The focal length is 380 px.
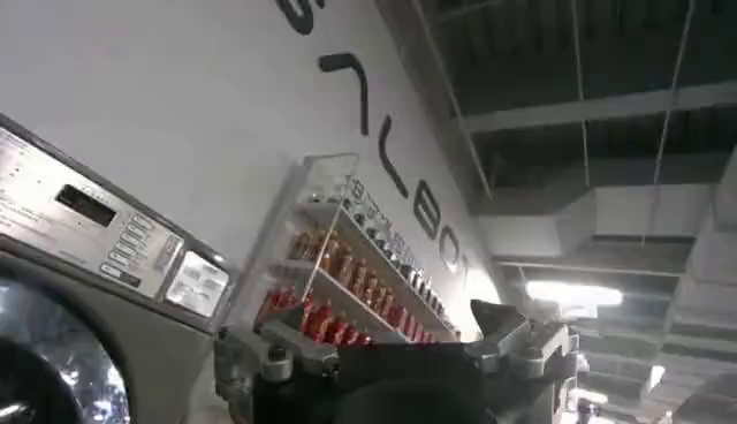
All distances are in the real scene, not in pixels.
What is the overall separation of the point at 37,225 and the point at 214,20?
1.446 m

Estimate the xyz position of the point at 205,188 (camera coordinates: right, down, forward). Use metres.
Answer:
(-0.683, -0.127, 1.550)

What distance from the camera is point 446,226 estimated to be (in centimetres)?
403.9

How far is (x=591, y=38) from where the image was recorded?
3456 millimetres

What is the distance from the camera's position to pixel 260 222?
1.825 meters

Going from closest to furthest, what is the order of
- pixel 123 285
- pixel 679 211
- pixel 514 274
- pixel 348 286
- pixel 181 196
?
pixel 123 285, pixel 181 196, pixel 348 286, pixel 679 211, pixel 514 274

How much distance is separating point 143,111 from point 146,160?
0.565 ft

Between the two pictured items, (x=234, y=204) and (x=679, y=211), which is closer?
(x=234, y=204)

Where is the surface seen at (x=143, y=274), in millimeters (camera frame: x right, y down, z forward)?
(-336, 81, 553)

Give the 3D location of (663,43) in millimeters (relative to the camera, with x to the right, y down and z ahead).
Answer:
(2487, -1504, 3225)

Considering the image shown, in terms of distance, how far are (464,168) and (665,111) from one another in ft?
6.374

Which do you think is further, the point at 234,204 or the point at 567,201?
the point at 567,201

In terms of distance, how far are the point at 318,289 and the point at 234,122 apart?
84.6cm

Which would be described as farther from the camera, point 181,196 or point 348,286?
point 348,286

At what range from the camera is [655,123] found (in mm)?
3751

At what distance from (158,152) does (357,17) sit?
5.725 feet

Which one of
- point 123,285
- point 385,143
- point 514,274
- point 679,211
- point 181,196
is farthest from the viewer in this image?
point 514,274

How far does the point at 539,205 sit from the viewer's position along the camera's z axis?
4378mm

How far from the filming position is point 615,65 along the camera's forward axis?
132.12 inches

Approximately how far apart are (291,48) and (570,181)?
3.637m

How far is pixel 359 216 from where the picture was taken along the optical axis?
1.979 meters

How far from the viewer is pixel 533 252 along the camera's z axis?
16.455ft

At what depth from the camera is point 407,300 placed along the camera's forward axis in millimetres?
2487
